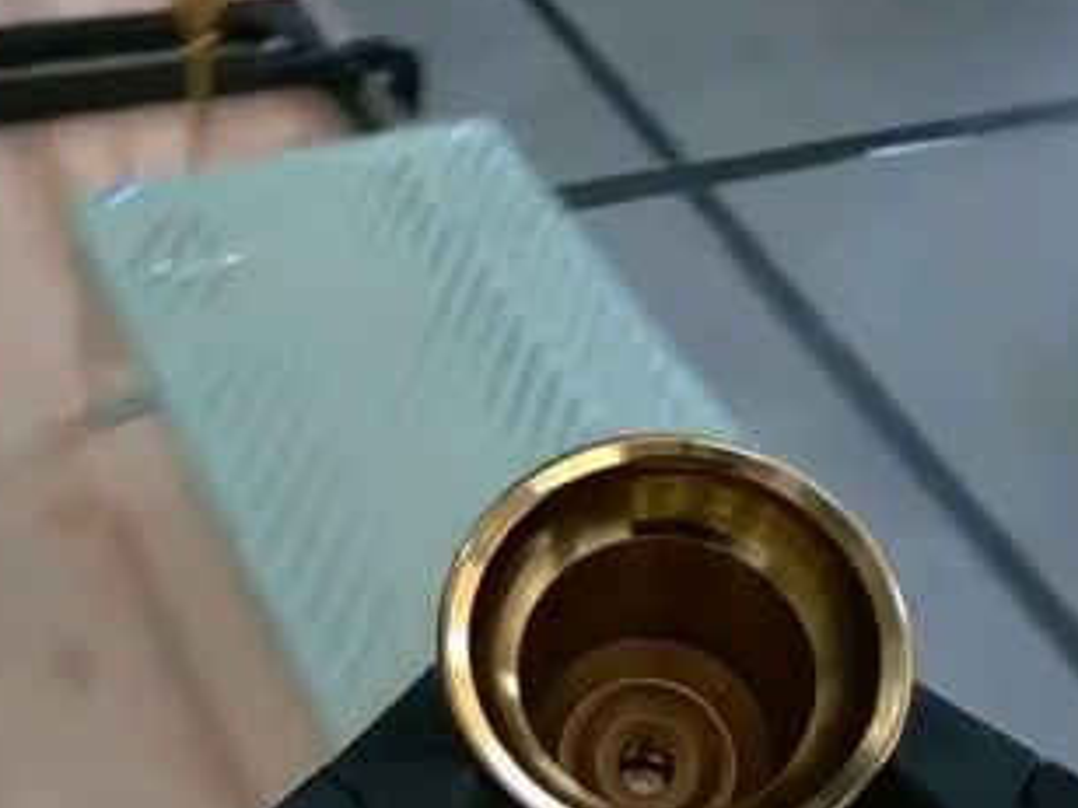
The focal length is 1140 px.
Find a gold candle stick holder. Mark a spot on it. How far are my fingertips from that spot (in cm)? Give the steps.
Where the fingertips would meet: pixel (671, 689), depth: about 10.9 cm
Gold candle stick holder: pixel (677, 641), depth: about 10.4 cm
Ahead = object depth - fingertip depth = 10.4 - 10.9 = -0.5 cm
Right of the fingertips: about 0.0 cm
Down from the fingertips: about -0.5 cm
Total distance = sqrt(ahead^2 + right^2 + down^2) = sqrt((-0.5)^2 + 0.0^2 + (-0.5)^2) = 0.7 cm
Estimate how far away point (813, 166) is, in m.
2.38
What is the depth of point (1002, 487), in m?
1.94
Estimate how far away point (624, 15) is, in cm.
254.4
